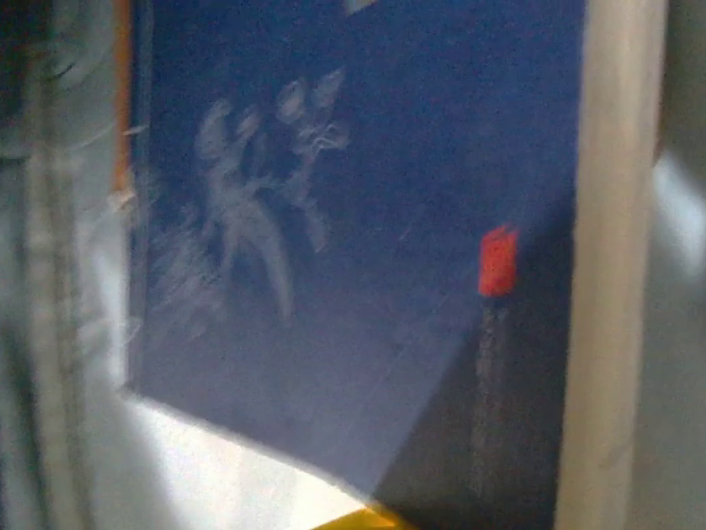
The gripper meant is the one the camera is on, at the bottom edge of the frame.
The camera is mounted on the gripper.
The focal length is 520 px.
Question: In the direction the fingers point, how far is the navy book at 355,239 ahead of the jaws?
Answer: Approximately 1.2 cm.

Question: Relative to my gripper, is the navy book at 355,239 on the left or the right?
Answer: Left.

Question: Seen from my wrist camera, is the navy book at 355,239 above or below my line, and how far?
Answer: 4.9 cm up.

